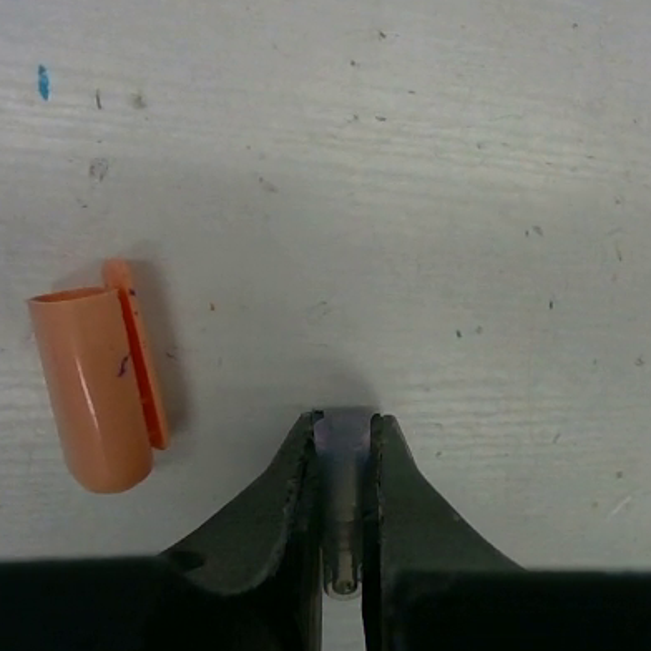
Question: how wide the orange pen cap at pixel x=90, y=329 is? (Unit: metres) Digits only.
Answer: 0.02

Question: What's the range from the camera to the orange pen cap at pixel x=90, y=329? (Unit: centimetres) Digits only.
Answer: 12

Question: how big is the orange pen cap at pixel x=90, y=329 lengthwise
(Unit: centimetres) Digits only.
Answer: 4

